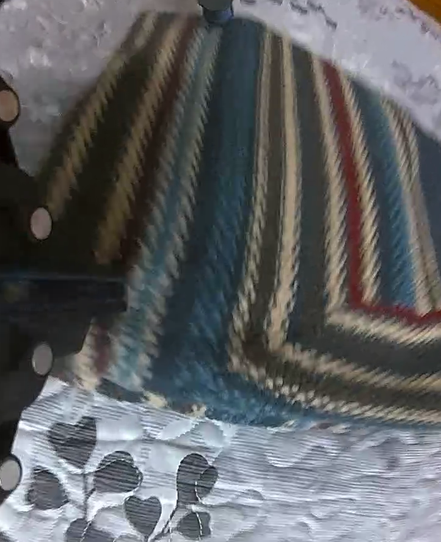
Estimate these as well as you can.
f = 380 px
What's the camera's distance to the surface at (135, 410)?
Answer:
It's about 164 mm away.
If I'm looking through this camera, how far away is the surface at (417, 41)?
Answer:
I'd estimate 522 mm.
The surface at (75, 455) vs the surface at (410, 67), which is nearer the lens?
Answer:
The surface at (75, 455) is nearer the lens.
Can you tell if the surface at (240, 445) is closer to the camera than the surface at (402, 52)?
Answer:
yep
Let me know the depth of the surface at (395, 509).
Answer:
I'd say 188 mm.
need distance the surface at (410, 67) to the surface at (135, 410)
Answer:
Around 558 mm.
